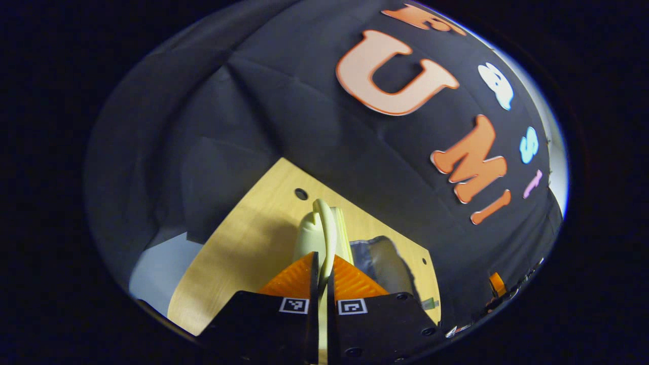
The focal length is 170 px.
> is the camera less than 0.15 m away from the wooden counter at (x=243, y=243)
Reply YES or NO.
NO
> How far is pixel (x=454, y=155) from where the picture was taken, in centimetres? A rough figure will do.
Maybe 45 cm.
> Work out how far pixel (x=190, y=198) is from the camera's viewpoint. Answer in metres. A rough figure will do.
Its depth is about 0.59 m.
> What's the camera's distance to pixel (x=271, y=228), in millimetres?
Close to 384 mm.
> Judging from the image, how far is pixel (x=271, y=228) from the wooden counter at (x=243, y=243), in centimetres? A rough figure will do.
They're about 9 cm apart.
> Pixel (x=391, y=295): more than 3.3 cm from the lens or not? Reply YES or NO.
YES
